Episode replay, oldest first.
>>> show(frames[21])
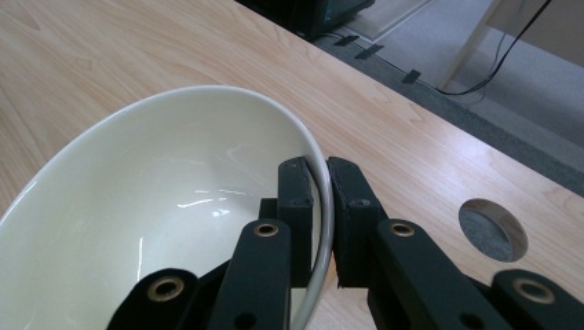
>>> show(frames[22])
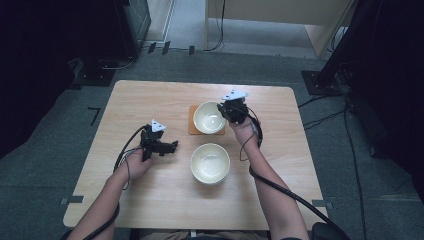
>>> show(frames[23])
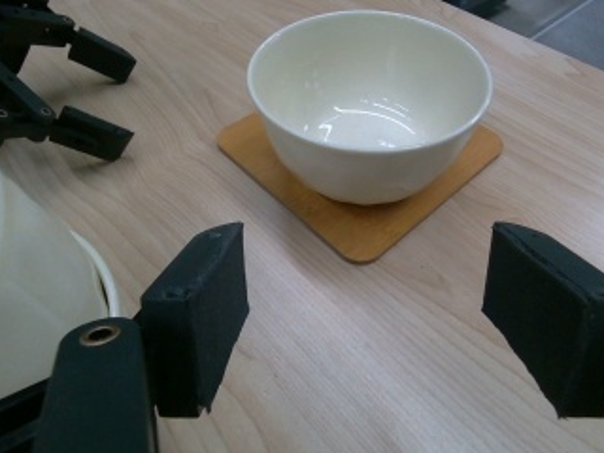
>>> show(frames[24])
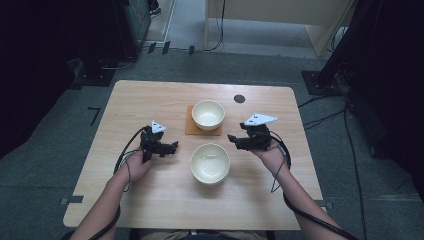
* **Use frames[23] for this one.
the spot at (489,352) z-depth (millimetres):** 182
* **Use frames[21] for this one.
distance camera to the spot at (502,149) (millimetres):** 1211
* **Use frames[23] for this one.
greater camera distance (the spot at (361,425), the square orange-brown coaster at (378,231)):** square orange-brown coaster at (378,231)
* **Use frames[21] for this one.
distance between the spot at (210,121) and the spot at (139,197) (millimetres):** 56
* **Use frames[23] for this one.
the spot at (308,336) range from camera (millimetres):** 193
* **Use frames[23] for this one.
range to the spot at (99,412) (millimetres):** 52
